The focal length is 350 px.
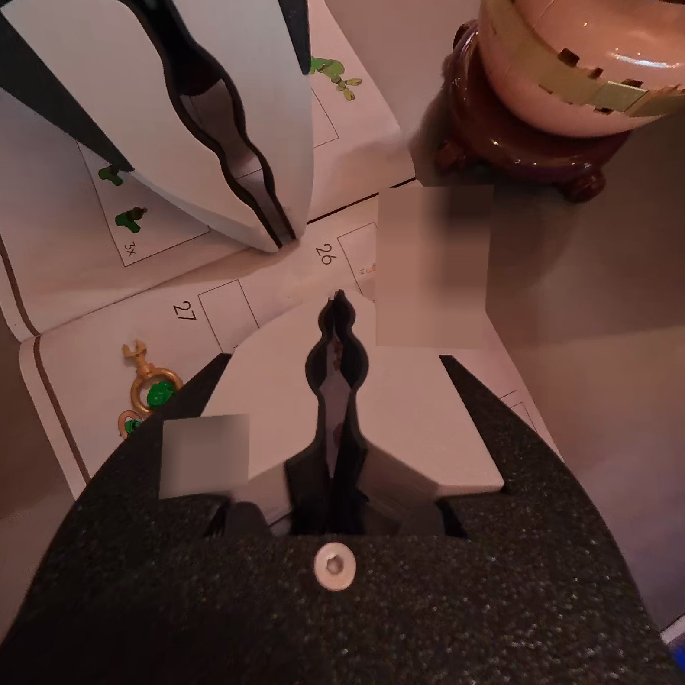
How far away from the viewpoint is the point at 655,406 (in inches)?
5.95

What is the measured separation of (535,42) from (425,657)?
139mm

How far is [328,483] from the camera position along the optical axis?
13.8 cm

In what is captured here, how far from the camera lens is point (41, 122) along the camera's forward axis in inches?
5.63

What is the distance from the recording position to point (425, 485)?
6.5 cm

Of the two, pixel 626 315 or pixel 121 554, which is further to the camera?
pixel 626 315

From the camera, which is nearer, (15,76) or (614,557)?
(614,557)

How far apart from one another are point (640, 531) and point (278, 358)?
6.37 inches

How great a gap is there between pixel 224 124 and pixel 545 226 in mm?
151

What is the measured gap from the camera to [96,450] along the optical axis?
13.3 centimetres

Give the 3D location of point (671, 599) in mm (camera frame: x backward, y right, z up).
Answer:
(-143, 128, -99)

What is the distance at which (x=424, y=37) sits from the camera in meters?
0.16

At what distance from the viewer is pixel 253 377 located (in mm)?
87

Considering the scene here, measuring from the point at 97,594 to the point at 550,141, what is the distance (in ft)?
0.59

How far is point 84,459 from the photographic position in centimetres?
13.2

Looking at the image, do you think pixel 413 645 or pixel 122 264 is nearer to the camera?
pixel 413 645

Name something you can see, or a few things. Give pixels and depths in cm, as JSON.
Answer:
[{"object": "booklet", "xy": [121, 282], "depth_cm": 13.9}]

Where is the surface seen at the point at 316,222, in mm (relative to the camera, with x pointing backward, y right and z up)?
(-148, -11, 52)
